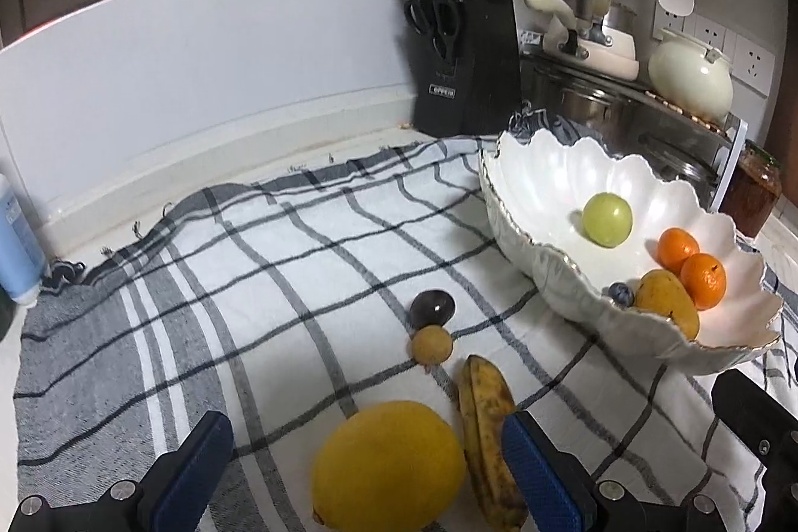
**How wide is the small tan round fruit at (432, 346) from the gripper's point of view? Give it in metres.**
I'd put it at 0.022 m.

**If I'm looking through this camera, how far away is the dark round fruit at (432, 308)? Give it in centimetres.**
Around 21.2 cm.

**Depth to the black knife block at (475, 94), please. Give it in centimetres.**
Its depth is about 39.5 cm.

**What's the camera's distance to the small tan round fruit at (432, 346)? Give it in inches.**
The small tan round fruit at (432, 346) sits about 7.7 in away.

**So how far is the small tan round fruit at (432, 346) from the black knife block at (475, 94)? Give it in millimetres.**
Looks like 372 mm.

